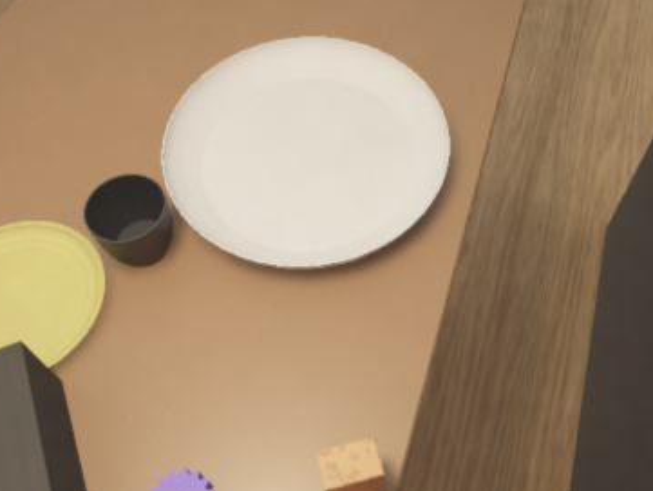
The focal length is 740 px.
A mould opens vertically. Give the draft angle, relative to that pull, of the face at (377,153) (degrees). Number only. 90
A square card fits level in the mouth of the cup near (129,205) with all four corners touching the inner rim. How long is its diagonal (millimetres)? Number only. 61
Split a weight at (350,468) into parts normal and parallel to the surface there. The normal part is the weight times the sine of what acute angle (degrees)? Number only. 90
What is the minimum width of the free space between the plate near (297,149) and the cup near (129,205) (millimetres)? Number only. 6
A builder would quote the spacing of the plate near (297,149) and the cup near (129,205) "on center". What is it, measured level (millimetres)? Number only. 160
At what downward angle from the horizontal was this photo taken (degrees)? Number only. 60
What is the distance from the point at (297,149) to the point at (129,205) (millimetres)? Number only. 154
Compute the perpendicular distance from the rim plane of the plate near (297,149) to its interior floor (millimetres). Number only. 27
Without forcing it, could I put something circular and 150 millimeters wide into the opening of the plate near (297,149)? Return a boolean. True
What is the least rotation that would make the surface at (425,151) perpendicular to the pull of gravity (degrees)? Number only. 30
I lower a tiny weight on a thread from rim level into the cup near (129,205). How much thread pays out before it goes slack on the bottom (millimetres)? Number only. 55
